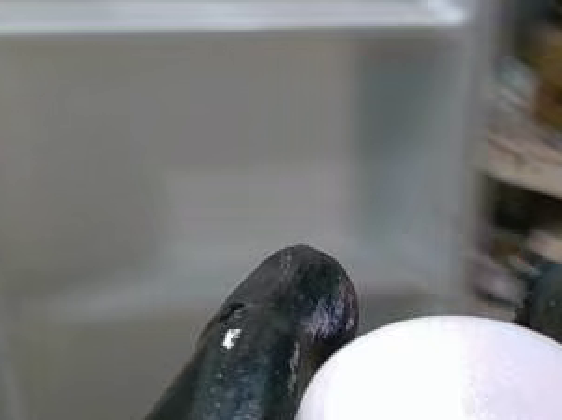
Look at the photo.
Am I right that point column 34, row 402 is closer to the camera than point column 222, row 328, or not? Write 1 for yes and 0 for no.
0

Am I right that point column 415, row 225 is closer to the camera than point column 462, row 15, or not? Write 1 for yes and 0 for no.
0

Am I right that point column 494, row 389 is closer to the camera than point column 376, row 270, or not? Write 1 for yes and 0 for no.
1

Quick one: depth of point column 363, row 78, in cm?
60.1

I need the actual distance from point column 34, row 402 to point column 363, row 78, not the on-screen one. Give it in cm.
35.5

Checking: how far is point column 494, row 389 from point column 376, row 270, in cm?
57.8

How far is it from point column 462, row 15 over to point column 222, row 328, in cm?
49.1

